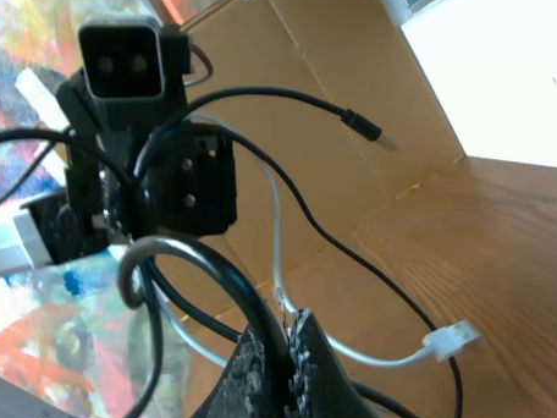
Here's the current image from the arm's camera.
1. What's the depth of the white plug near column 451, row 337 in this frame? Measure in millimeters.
Its depth is about 495 mm.
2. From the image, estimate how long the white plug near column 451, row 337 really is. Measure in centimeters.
It's 5.8 cm long.
